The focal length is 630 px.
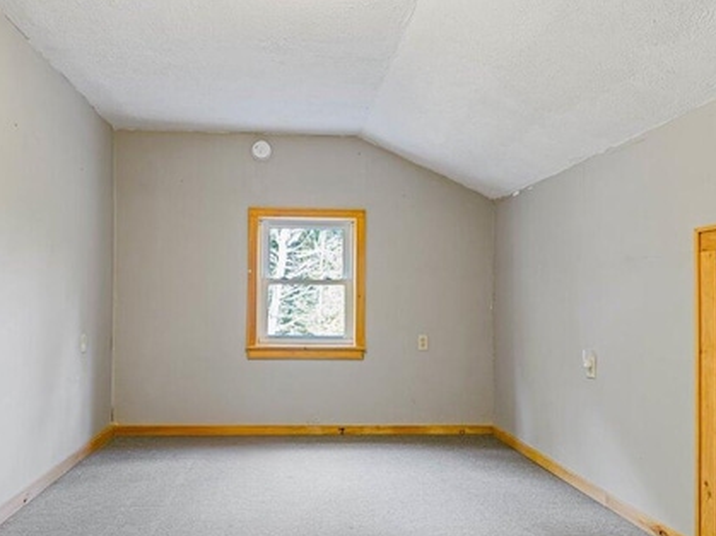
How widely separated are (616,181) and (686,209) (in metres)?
0.63

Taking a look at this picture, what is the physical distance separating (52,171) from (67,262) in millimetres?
585

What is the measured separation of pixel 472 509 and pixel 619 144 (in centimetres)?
206

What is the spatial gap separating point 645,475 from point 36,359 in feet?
10.5

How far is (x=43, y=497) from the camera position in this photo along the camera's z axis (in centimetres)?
324

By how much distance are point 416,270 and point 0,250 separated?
10.8 feet

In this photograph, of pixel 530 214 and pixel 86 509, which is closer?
pixel 86 509

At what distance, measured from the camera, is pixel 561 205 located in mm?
4189

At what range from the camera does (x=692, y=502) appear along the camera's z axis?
2.77 m

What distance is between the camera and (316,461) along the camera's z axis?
4.22 meters

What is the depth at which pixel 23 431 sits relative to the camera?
10.2 ft

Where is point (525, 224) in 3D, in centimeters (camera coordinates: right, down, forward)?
(121, -31, 477)

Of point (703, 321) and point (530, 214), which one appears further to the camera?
point (530, 214)

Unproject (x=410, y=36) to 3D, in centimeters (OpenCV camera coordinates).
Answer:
(25, -116, 328)

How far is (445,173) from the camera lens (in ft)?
17.3

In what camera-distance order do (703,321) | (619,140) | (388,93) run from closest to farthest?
(703,321)
(619,140)
(388,93)

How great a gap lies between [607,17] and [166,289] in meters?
3.68

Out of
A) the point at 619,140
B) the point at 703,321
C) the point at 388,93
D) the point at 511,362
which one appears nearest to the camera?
the point at 703,321

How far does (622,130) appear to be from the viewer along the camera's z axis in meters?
3.33

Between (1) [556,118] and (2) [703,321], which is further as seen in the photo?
(1) [556,118]

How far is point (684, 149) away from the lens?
9.70ft

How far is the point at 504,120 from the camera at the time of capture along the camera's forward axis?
3.83 m

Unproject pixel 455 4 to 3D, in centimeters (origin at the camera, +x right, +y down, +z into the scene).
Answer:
(41, -114, 285)
